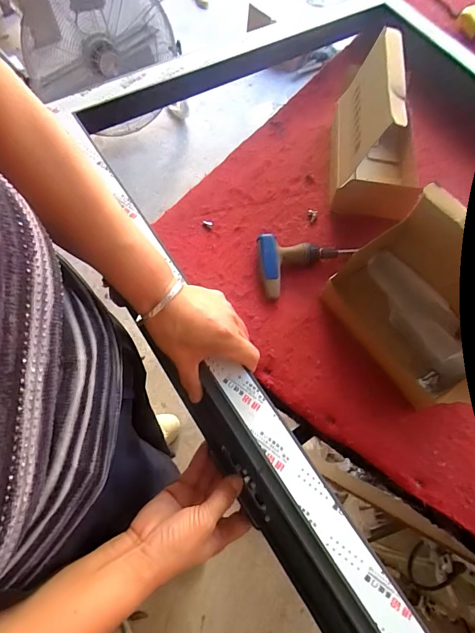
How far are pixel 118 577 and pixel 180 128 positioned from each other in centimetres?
164.2

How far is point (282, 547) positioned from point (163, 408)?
87.9 centimetres

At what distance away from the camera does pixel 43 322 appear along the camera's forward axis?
0.179m

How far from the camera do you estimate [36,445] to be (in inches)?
6.84

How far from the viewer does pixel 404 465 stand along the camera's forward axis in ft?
1.412

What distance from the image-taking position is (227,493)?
0.376m

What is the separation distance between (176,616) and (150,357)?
0.722 meters

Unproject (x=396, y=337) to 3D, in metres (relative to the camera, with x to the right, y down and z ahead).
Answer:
(0.200, 0.027, 0.476)

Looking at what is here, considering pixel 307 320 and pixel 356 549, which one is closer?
pixel 356 549

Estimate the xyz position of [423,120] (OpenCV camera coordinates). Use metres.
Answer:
(0.324, -0.341, 0.658)

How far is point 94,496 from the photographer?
0.305 m

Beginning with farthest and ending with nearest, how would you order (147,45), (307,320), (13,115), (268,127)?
(147,45)
(268,127)
(307,320)
(13,115)

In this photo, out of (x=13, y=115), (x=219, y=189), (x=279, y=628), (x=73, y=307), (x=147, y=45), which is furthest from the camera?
(x=147, y=45)

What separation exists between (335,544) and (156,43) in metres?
1.641

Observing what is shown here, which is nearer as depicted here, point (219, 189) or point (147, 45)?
point (219, 189)

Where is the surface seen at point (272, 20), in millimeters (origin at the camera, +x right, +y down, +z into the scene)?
(193, -1609, 2055)

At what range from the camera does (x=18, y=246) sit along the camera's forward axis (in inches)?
6.70

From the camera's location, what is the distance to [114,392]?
0.330 metres

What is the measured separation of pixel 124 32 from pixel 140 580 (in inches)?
64.95

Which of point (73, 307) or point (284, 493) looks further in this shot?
point (284, 493)

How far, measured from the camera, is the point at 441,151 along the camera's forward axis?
650mm

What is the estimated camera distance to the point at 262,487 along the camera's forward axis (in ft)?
1.319

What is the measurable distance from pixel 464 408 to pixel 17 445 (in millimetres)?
480
